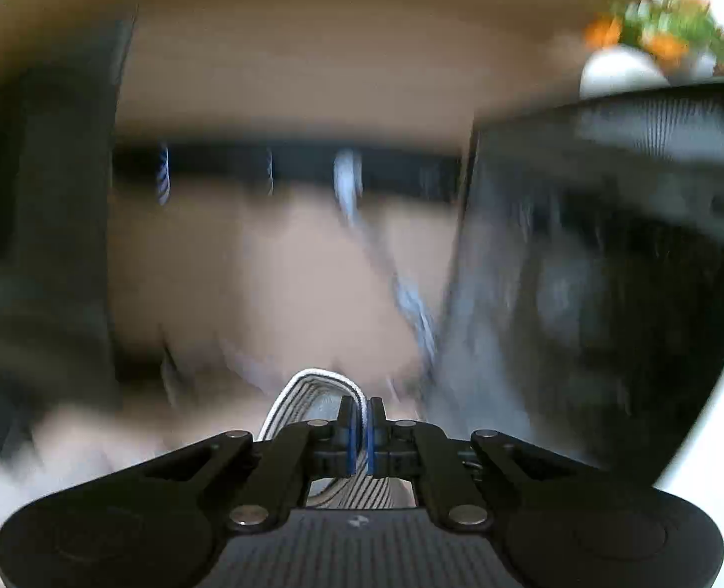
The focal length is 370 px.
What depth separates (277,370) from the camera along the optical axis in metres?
0.54

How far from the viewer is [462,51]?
1.328 ft

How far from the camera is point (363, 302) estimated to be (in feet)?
1.68

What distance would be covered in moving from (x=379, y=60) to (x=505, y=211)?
0.26 m

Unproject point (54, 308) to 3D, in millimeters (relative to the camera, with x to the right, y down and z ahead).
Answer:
(-303, 7, 275)

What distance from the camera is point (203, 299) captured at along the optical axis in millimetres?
498

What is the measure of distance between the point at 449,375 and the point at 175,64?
0.55m

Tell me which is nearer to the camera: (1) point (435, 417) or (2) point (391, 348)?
(1) point (435, 417)

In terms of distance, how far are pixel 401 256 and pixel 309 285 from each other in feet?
0.42

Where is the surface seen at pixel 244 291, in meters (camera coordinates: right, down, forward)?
(-0.161, -0.004, 0.499)

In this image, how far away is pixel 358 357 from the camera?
540mm

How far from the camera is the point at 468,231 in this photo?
1.286 ft

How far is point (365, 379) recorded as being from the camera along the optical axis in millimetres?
551

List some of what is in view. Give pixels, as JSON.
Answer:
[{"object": "striped cuff", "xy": [305, 394]}]

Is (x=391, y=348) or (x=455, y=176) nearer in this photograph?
(x=455, y=176)

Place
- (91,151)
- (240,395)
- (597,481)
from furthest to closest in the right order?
(240,395), (91,151), (597,481)

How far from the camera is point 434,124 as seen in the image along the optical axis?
16.94 inches

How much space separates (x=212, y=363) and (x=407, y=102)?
430 millimetres
